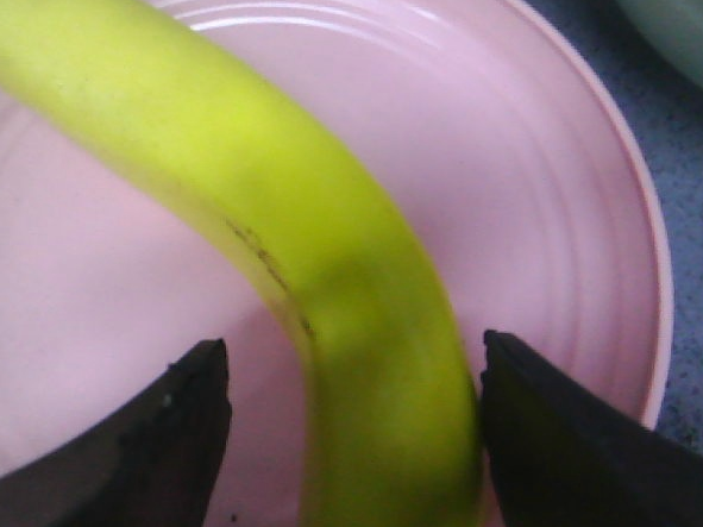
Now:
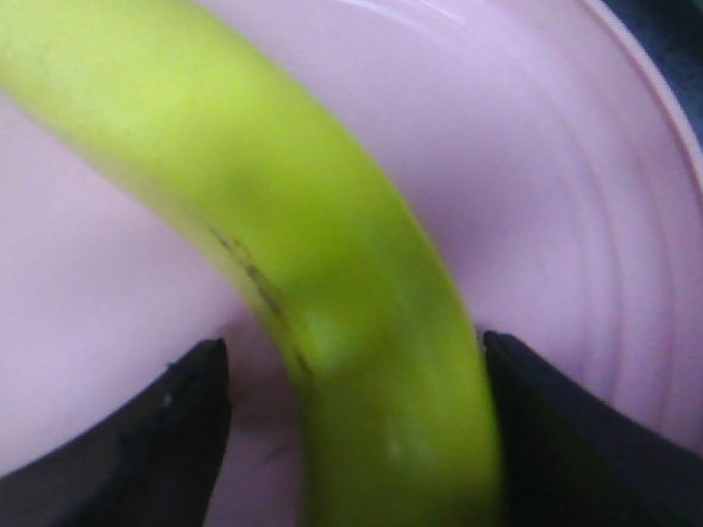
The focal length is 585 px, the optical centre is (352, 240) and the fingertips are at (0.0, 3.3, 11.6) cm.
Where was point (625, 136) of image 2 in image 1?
[583, 150]
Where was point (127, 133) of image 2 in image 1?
[155, 146]
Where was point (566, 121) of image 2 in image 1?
[533, 135]
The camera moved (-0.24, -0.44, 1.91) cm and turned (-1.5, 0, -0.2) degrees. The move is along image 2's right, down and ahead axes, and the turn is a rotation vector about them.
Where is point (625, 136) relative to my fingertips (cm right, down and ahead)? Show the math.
In image 1: (583, 150)
Lens distortion: small
With the camera's turn undone = (583, 150) rotated by (1.5, 0, 0.2) degrees = (584, 135)
Parallax in x = 584 - 625 = -41 px
Pixels from centre = 584 - 352 = 232 px
Depth = (focal length · move right - pixels from centre · move ahead) / parallax = (585 · (-0.24) - 232 · 1.91) / (-41) = (-140.4 - 443.12) / (-41) = -583.52 / (-41) = 14.2 cm
Right of the camera = (x - centre x) · depth / focal length = (625 - 352) · 14.2 / 585 = 6.6 cm
Down from the camera = (y - centre y) · depth / focal length = (136 - 240) · 14.2 / 585 = -2.5 cm
From the fingertips = (right, down, depth) - fingertips = (6.6, -2.5, 14.2) - (0.0, 3.3, 11.6) = (6.6, -5.8, 2.6) cm
Between the fingers? no
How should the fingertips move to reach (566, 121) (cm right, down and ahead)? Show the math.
In image 1: (533, 135)
Lens distortion: small
With the camera's turn undone = (533, 135) rotated by (1.5, 0, 0.2) degrees = (534, 120)
Parallax in x = 534 - 566 = -32 px
Pixels from centre = 534 - 352 = 182 px
Depth = (focal length · move right - pixels from centre · move ahead) / parallax = (585 · (-0.24) - 182 · 1.91) / (-32) = (-140.4 - 347.62) / (-32) = -488.02 / (-32) = 15.3 cm
Right of the camera = (x - centre x) · depth / focal length = (566 - 352) · 15.3 / 585 = 5.6 cm
Down from the camera = (y - centre y) · depth / focal length = (121 - 240) · 15.3 / 585 = -3.1 cm
From the fingertips = (right, down, depth) - fingertips = (5.6, -3.1, 15.3) - (0.0, 3.3, 11.6) = (5.6, -6.4, 3.7) cm
Between the fingers? no
